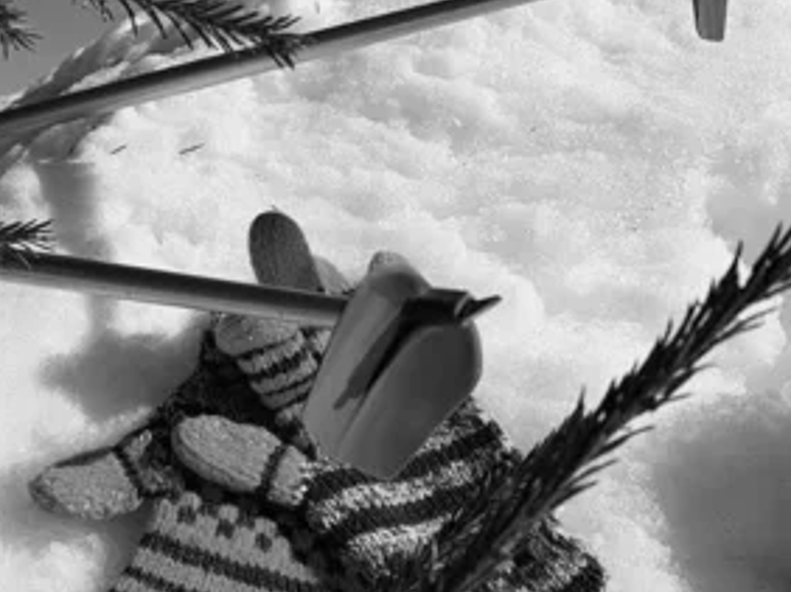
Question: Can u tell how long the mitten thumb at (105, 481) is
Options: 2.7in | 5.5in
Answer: 2.7in

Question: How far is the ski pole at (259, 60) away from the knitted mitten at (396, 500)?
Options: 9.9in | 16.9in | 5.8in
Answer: 9.9in

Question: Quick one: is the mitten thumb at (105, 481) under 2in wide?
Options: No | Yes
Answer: Yes

